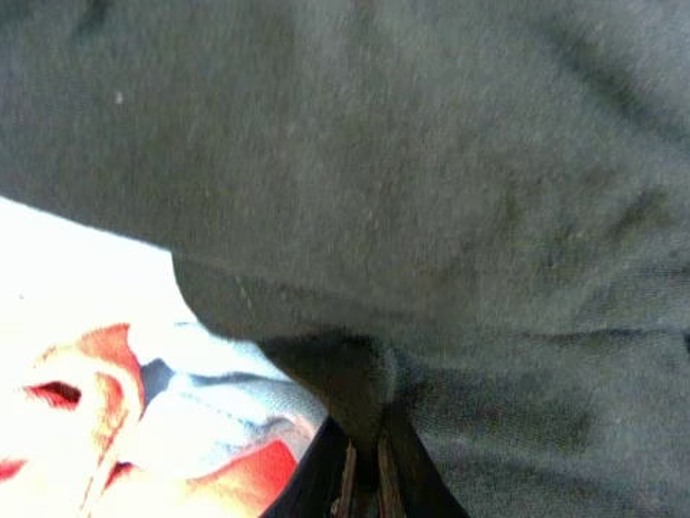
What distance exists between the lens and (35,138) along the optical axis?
0.085 metres

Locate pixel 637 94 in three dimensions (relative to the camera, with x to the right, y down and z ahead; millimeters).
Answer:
(56, -32, 87)

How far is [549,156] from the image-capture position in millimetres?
88

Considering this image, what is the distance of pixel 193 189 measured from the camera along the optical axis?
0.280ft

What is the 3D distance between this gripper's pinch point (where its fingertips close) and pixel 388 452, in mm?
26

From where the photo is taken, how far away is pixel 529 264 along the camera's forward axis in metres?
0.087

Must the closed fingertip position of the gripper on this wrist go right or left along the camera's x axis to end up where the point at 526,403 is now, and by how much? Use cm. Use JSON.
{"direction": "right", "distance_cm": 3.4}

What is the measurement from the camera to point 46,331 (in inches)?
4.10

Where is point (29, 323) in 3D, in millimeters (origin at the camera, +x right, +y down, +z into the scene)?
(-68, 14, 103)

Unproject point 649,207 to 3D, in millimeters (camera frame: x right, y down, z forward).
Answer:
(59, -10, 87)

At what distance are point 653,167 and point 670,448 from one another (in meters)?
0.061

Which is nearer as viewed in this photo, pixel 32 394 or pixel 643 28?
pixel 643 28

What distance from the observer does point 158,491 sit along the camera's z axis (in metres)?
0.106

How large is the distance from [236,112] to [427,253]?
0.043 meters

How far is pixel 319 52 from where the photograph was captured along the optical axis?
82 mm

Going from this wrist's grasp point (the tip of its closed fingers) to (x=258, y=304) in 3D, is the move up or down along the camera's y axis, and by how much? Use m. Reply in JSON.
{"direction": "up", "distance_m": 0.026}

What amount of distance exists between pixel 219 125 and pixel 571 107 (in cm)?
6.6

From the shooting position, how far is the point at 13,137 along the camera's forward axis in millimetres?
85

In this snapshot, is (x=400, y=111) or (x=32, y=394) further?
(x=32, y=394)

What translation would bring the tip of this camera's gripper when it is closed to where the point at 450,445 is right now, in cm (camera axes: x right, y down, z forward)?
(1.8, 0.4, 0.0)

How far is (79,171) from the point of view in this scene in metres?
0.085

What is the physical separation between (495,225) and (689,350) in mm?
53

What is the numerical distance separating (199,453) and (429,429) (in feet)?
0.165

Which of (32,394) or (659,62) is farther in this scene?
(32,394)

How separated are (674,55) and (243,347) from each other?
0.336 ft
